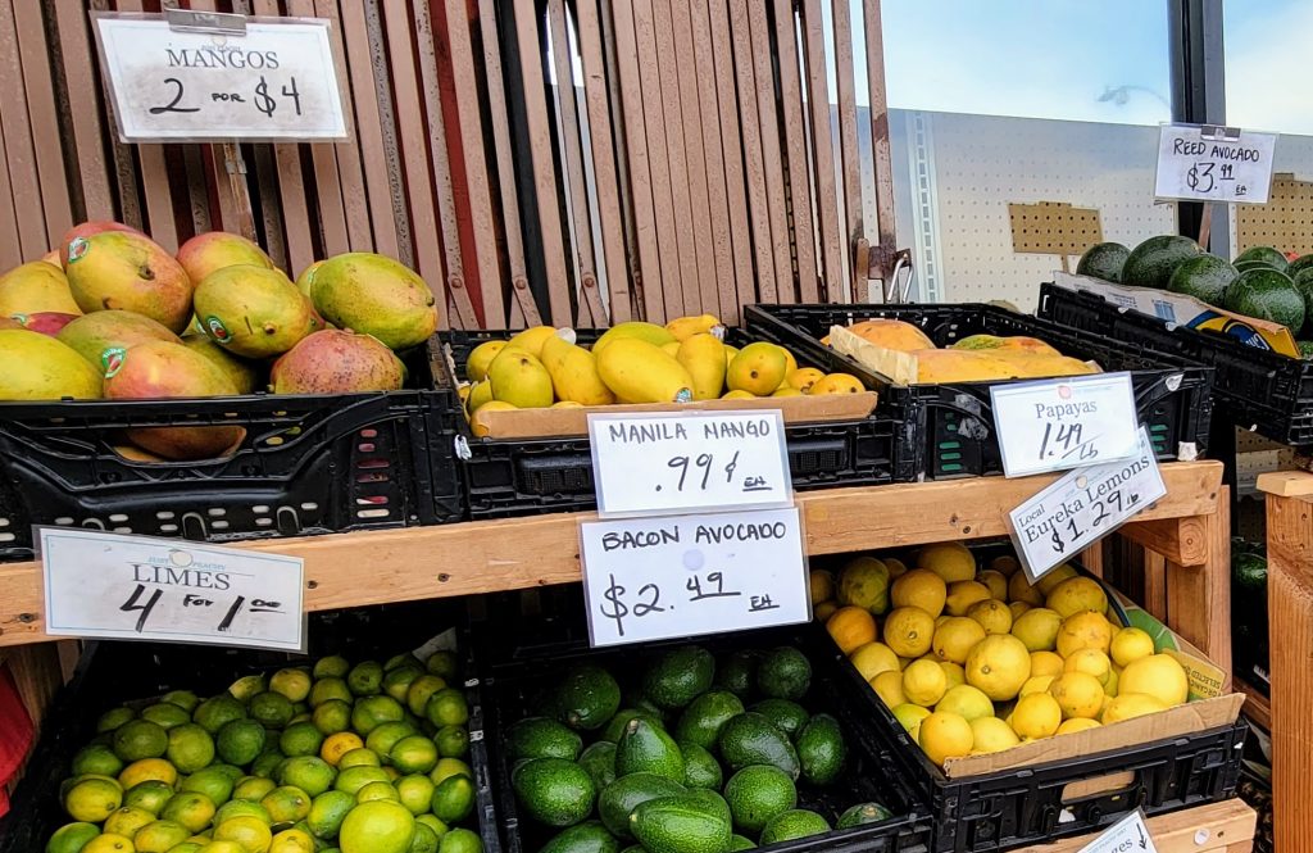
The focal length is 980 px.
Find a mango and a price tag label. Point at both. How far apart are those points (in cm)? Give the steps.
Mango: at (375, 299), depth ≈ 95.7 cm
Price tag label: at (168, 590), depth ≈ 74.2 cm
Gap in the image plane ≈ 26.5 cm
Depth gap = 95.7 - 74.2 = 21.5 cm
Distance = √(gap in the image plane² + depth gap²) = √(26.5² + 21.5²) = 34.1 cm
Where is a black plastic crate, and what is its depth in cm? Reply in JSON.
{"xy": [572, 459], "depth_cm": 83.3}
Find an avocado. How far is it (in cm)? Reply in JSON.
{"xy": [554, 790], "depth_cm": 90.2}
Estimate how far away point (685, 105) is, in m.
1.345
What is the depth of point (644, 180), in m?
1.331
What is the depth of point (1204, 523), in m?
1.035
